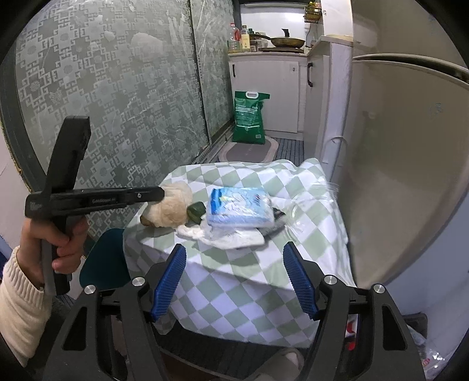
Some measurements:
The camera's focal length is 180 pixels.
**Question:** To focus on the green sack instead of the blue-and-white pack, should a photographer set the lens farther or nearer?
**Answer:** farther

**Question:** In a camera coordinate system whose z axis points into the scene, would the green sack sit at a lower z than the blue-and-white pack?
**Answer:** no

